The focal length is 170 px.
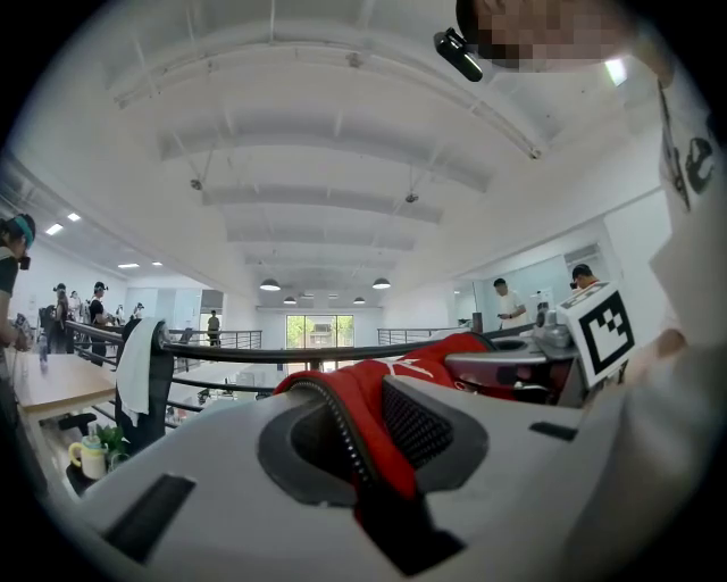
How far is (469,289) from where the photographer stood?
4.971 meters

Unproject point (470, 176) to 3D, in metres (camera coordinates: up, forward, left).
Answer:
(2.112, 2.532, -1.958)

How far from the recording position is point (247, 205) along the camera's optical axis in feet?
10.458

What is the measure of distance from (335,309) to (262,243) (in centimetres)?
396.5

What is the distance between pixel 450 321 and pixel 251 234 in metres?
5.996

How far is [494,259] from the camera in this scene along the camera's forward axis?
2745mm

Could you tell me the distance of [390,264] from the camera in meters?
6.522

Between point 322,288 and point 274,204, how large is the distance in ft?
14.787

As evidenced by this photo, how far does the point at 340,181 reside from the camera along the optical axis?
2949mm

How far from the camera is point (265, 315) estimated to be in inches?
274.92

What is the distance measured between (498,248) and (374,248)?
336.4 cm

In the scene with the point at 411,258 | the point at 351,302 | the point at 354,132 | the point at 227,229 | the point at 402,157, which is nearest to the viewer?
the point at 354,132

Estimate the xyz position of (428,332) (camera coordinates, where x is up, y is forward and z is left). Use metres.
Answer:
(-1.252, 4.859, -1.902)

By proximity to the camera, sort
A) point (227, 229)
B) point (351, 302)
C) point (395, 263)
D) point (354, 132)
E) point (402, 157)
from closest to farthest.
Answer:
point (354, 132) → point (402, 157) → point (227, 229) → point (395, 263) → point (351, 302)

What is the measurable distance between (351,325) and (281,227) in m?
5.048

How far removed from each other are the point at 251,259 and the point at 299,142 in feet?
15.454

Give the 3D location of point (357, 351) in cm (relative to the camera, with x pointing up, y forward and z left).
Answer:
(-37.7, 101.9, 4.8)

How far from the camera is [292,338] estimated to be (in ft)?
23.471

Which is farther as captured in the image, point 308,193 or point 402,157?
point 308,193

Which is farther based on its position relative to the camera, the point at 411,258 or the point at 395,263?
the point at 395,263

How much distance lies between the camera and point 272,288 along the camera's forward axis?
13.295 ft

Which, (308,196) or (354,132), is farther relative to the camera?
(308,196)

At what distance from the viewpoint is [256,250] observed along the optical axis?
4.982 meters
